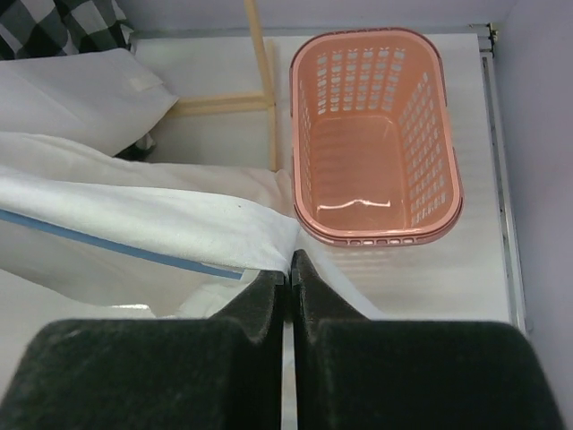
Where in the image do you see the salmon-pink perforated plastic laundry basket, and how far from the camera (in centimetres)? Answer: (429,125), 48.1 cm
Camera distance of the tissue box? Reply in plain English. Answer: I don't see any tissue box in this image.
